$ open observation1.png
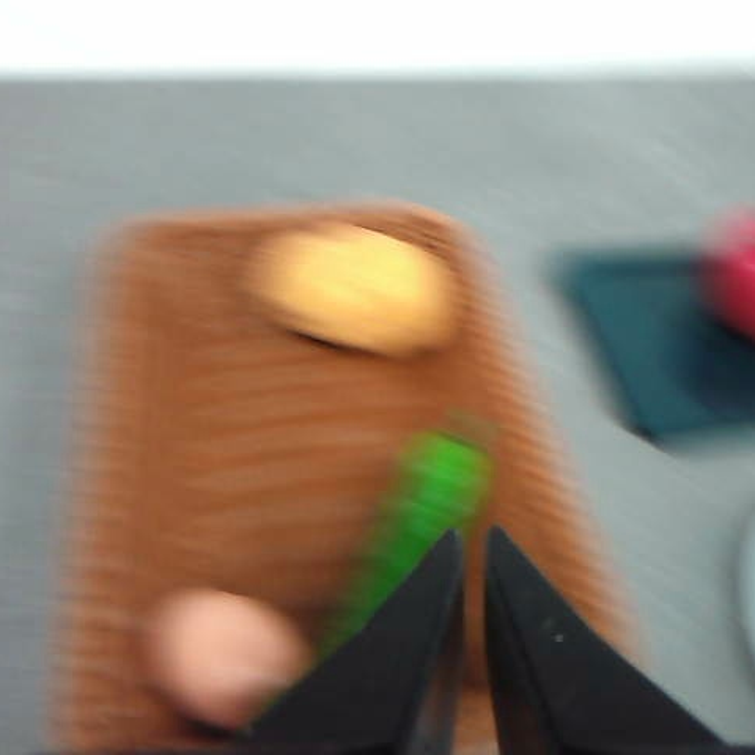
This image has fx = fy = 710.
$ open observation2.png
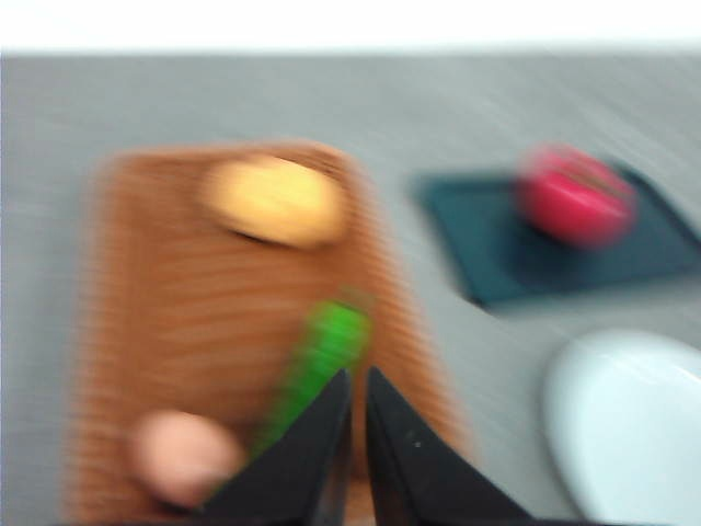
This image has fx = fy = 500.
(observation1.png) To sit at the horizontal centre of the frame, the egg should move right.
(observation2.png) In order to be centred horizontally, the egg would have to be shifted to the right.
